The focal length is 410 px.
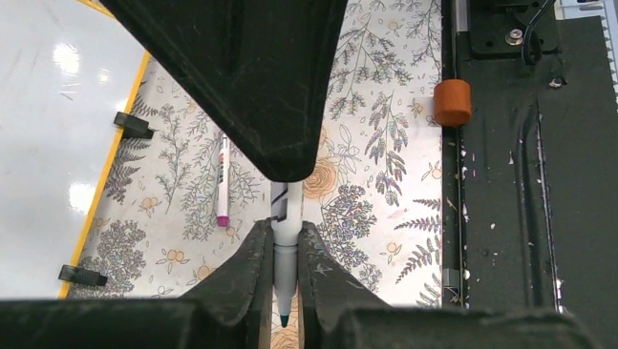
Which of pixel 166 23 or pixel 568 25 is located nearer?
pixel 166 23

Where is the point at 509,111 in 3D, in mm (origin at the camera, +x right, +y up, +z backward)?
(168, 53, -352)

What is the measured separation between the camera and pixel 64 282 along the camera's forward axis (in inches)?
13.71

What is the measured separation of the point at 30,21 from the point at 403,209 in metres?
0.38

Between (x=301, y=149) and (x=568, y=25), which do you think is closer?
(x=301, y=149)

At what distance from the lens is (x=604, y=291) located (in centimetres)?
29.1

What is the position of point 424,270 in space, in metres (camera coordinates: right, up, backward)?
(0.089, -0.075, -0.321)

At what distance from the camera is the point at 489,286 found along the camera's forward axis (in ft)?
1.01

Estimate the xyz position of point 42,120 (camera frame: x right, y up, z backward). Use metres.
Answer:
(-0.241, 0.049, -0.359)

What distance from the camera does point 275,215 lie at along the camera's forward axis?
123mm

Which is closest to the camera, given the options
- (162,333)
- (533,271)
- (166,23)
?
(162,333)

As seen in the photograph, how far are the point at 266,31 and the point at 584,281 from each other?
0.31 meters

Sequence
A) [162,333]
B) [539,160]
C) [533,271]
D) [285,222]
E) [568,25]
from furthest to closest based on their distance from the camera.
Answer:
[568,25] > [539,160] > [533,271] > [285,222] > [162,333]

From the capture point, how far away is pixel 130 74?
41.2 centimetres

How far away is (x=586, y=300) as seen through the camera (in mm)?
291

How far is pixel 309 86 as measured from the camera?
9.9 centimetres

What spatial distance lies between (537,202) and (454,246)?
0.07m

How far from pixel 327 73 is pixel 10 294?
36.1 cm

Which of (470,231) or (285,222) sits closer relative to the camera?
(285,222)

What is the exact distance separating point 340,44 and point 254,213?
7.44 inches

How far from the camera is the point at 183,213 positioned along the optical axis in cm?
37.8

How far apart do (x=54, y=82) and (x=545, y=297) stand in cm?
44.7

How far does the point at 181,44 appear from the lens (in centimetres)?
8.9
